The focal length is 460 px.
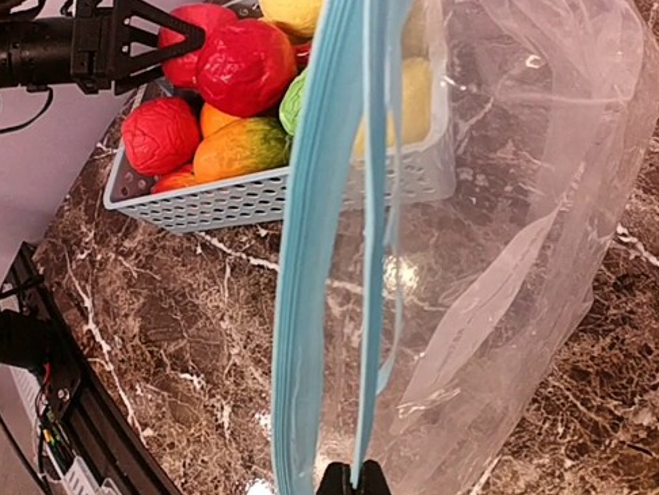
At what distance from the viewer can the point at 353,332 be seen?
308mm

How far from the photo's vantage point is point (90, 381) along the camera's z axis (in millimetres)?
427

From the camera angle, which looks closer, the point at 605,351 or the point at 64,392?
the point at 605,351

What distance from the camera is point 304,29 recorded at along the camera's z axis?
32.4 centimetres

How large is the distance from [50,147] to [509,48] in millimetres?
597

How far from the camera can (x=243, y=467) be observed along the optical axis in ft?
1.038

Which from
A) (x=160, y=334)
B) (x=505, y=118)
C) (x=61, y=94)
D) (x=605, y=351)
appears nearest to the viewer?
(x=605, y=351)

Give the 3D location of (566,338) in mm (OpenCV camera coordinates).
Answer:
(140, 54, 249)

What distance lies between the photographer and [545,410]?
0.789 feet

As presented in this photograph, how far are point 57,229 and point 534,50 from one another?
23.52 inches

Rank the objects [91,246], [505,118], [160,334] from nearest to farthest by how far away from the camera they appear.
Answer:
[505,118] → [160,334] → [91,246]

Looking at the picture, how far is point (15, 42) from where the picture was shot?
0.903 feet

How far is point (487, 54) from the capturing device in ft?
0.941

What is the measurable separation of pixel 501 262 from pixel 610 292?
72 mm

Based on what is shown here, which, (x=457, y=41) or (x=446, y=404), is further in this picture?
(x=457, y=41)

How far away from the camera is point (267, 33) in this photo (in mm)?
295

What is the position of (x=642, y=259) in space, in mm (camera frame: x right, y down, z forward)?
(191, 8, 241)

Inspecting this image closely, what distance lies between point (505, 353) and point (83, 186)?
55.5 cm

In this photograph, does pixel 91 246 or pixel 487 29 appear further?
pixel 91 246

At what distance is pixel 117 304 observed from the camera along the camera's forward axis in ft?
1.457

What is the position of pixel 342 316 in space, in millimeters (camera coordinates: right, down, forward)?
(9, 47, 313)

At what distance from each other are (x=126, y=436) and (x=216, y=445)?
11.2cm

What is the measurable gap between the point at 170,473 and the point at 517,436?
276mm
